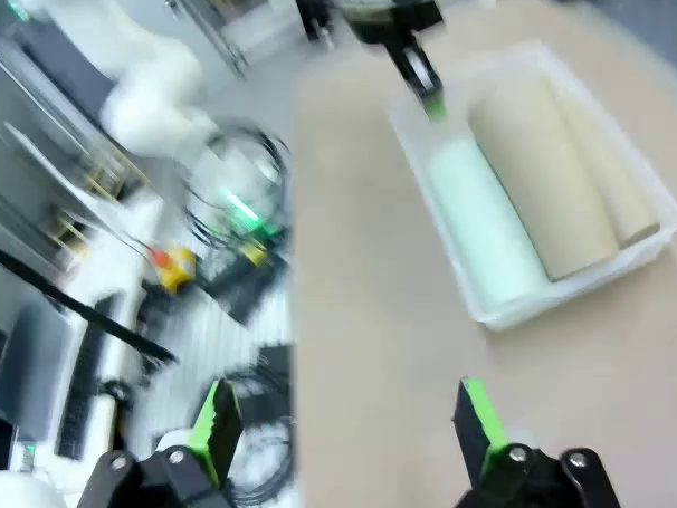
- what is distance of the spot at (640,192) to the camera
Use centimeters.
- 29.2 cm, roughly.
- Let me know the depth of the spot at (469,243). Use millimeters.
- Depth: 342 mm.
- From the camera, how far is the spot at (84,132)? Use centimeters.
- The camera is 336.0 cm from the spot at (84,132).
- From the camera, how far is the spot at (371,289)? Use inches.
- Looks like 18.3 in.
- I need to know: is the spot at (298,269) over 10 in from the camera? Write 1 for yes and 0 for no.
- 1
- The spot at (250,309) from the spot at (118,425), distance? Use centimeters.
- It comes to 42.4 cm.
